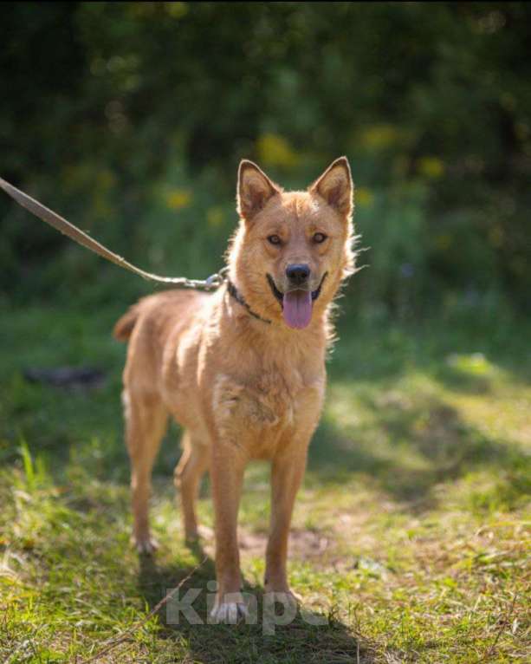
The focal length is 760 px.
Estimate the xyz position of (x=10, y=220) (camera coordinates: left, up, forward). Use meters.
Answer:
(3.66, 1.60, 10.90)

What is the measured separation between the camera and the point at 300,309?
11.9 ft

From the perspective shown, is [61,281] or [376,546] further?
[61,281]

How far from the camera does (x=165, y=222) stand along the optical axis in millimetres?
10211

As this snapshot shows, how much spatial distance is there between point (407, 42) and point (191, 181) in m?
3.51

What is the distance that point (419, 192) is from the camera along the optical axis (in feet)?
32.9

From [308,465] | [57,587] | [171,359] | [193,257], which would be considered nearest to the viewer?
[57,587]

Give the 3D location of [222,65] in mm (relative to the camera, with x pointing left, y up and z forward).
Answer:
(638, 3922, 11180)

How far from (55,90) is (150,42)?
5.11 feet

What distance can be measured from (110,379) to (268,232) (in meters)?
3.70

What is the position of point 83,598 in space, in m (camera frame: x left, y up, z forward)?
(0.85, -1.25, 3.57)

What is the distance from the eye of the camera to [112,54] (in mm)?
10414

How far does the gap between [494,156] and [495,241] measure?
159 centimetres

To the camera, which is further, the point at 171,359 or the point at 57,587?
the point at 171,359

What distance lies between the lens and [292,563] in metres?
4.30

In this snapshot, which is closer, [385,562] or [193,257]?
[385,562]

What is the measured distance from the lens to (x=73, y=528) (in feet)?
14.0

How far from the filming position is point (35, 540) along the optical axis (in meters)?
3.99

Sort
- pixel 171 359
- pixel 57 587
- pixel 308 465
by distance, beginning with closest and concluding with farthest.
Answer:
pixel 57 587
pixel 171 359
pixel 308 465

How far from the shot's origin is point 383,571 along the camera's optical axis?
4.01 m

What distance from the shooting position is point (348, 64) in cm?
1123

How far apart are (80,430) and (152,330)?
5.21 feet

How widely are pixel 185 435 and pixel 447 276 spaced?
599 centimetres
